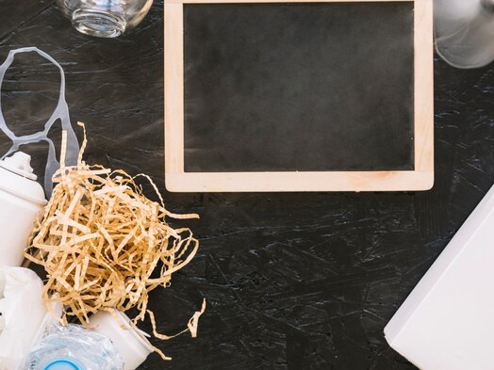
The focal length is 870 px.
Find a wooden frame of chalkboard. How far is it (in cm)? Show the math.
Position in the image: (296, 176)
Opposite edges: (164, 86), (432, 89)
Span in the image = √((432 − 164)² + (89 − 86)²) = 268 px
Actual span ≈ 21.9 cm
Depth = focal length × actual span ÷ span in the image = 870 × 21.9 ÷ 268 = 71.1 cm
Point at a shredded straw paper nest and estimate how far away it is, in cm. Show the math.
Position in the image: (107, 243)
Opposite edges: (52, 194), (195, 324)
Span in the image = √((195 − 52)² + (324 − 194)²) = 193 px
Actual span ≈ 15.5 cm
Depth = focal length × actual span ÷ span in the image = 870 × 15.5 ÷ 193 = 69.9 cm
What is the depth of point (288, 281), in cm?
72.6
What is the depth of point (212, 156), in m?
0.715
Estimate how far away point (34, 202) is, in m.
0.698
